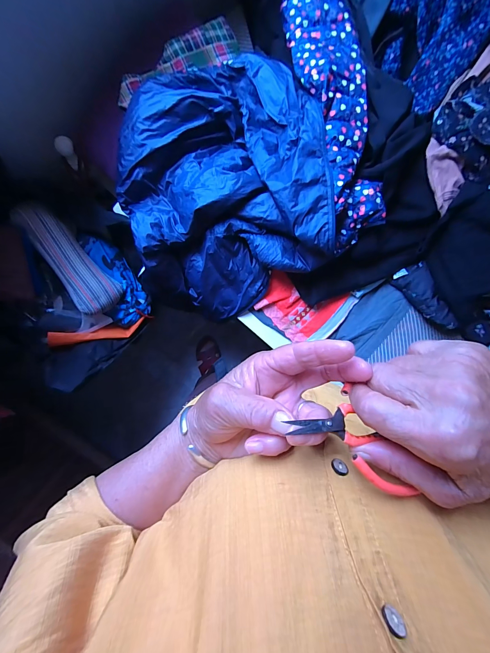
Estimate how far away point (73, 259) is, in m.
0.698
